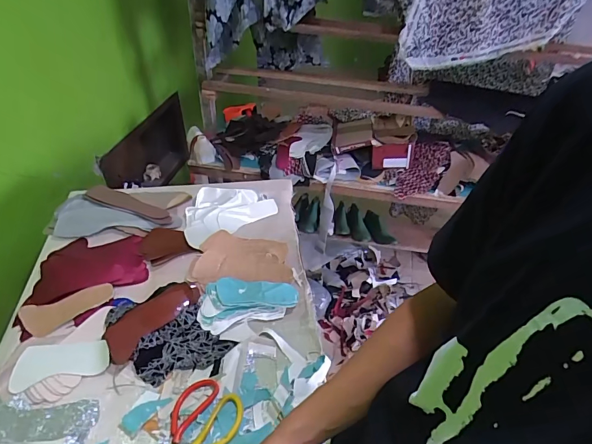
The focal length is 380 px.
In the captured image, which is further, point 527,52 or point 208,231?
point 527,52

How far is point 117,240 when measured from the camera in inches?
36.29

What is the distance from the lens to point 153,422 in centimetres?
62.4

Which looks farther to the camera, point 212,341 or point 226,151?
point 226,151

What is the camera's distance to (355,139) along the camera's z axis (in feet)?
4.65

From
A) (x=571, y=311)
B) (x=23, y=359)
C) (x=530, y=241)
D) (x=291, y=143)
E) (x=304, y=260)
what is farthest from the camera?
(x=304, y=260)

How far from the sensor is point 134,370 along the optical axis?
2.250ft

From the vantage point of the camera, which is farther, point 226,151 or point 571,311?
point 226,151

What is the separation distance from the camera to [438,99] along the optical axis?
140.9cm

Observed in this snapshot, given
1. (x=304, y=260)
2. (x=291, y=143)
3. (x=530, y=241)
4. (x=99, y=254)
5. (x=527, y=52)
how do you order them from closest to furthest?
(x=530, y=241) < (x=99, y=254) < (x=527, y=52) < (x=291, y=143) < (x=304, y=260)

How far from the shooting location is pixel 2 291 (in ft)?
3.87

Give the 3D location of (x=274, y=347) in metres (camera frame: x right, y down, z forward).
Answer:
(-0.041, 0.244, 0.740)

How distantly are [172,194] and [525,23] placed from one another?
1056 mm

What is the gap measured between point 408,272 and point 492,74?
3.173 feet

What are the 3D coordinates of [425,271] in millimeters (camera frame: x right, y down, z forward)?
(649, 249, 1914)

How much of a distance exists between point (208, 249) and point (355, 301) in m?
1.04

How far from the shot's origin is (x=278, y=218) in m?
1.03

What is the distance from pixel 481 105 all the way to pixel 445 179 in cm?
30.8

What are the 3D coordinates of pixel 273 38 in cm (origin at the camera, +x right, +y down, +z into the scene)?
(-7.5, -60.6, 125.3)

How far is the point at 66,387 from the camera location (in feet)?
2.16

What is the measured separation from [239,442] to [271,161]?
3.138 ft

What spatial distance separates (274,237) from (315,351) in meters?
0.34

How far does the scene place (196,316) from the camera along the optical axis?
76.6 centimetres
